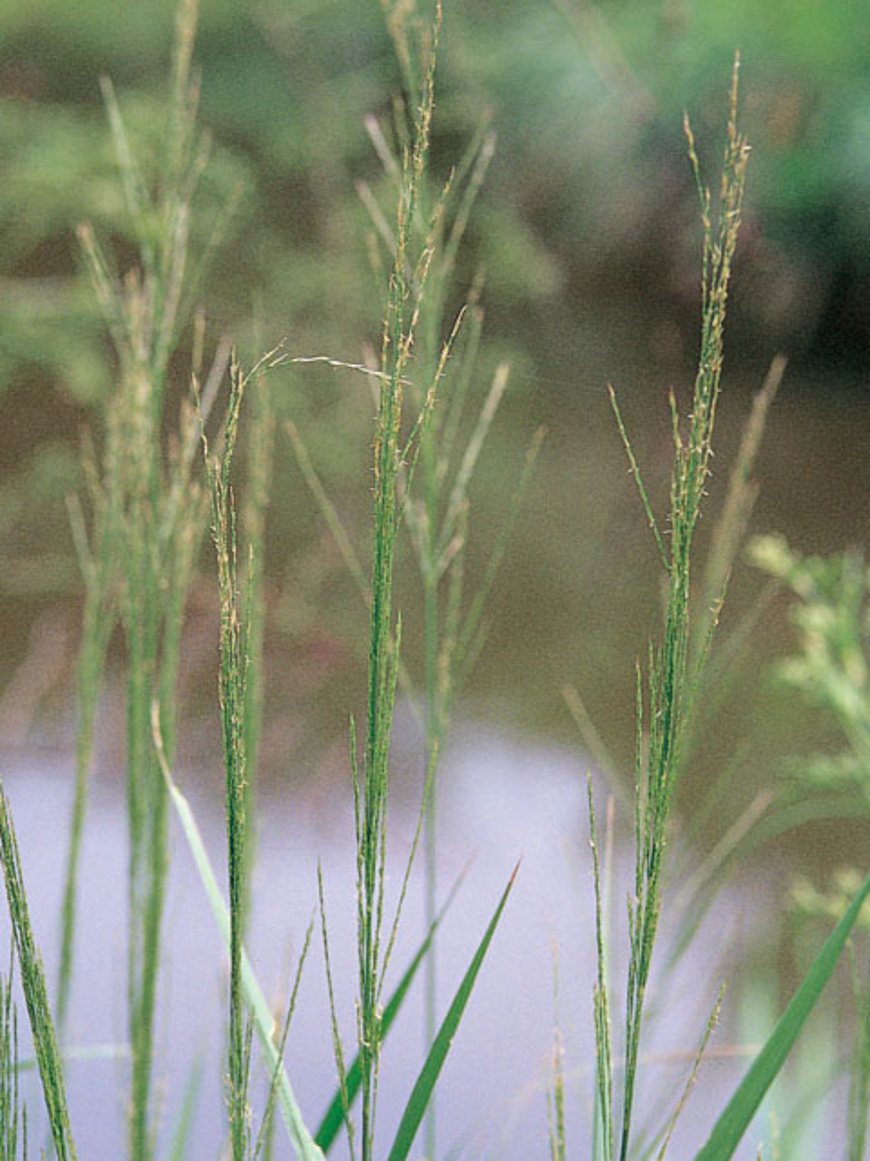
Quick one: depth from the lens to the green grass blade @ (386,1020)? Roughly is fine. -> 70 cm.
